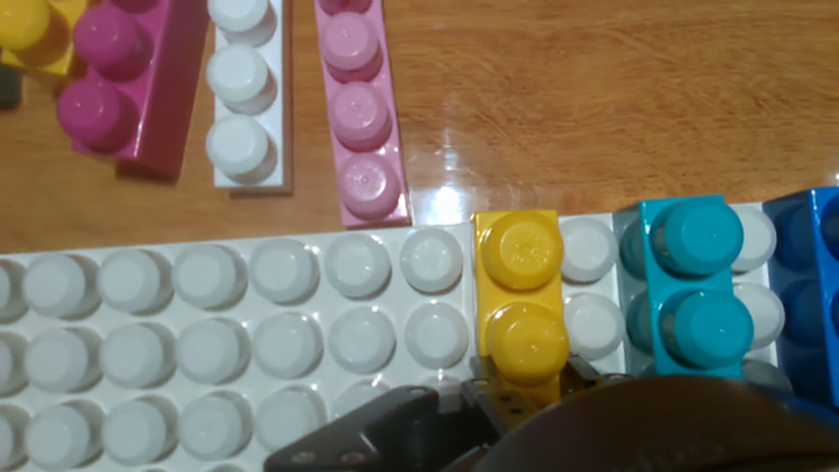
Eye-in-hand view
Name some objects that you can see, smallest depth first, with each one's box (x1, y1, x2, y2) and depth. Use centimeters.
blue toy brick: [621, 195, 754, 378], 20.8 cm
blue toy brick: [764, 187, 839, 406], 22.7 cm
white toy brick: [560, 214, 627, 374], 24.2 cm
white toy brick: [0, 224, 476, 472], 24.7 cm
white toy brick: [206, 0, 292, 193], 25.3 cm
magenta toy brick: [58, 0, 208, 178], 25.5 cm
magenta toy brick: [315, 0, 410, 228], 26.3 cm

